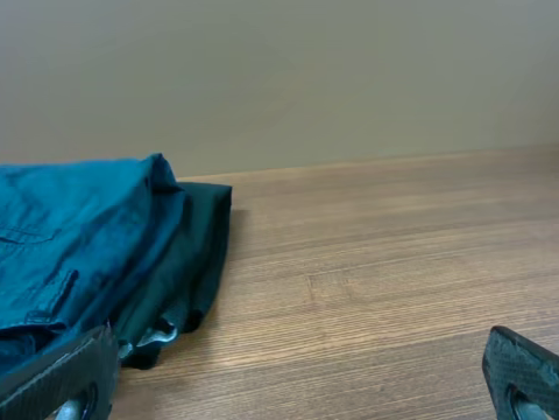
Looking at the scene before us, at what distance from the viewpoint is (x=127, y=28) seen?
0.504 m

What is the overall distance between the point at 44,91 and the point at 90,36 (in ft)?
0.332

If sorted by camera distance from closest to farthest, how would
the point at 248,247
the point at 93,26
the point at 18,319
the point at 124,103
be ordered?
the point at 18,319
the point at 248,247
the point at 93,26
the point at 124,103

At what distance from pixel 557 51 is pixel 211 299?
2.170 feet

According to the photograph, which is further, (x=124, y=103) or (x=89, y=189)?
(x=124, y=103)

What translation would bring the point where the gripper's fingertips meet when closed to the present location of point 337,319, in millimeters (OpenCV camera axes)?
(46, 63, 240)

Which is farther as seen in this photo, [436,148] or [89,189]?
[436,148]

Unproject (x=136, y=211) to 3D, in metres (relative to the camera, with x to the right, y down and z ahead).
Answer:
(-0.119, 0.002, 0.326)

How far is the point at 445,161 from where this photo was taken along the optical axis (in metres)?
0.621

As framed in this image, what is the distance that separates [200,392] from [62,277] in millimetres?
126

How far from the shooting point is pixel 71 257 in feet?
0.894

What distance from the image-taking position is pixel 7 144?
0.565 metres

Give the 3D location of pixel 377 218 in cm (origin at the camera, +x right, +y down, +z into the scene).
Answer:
(12.7, 1.1, 47.7)

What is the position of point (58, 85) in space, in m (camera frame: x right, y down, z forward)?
(-0.299, -0.169, 0.531)

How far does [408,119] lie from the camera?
61.4cm

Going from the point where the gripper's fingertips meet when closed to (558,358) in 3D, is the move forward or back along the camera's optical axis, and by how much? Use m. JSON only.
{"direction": "back", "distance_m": 0.025}

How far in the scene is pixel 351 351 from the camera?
0.304 meters

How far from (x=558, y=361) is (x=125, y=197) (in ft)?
1.034

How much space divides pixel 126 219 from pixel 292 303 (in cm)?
16.3

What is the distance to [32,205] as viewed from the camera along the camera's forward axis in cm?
32.3

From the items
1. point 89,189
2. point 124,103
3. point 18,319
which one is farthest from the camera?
point 124,103

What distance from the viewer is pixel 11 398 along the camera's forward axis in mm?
64

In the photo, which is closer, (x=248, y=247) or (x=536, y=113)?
(x=248, y=247)

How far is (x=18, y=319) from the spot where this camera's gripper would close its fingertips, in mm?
200

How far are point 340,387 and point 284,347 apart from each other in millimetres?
58

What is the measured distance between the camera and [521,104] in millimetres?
624

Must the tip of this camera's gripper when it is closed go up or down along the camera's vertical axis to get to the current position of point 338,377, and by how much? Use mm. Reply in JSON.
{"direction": "down", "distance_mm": 94}
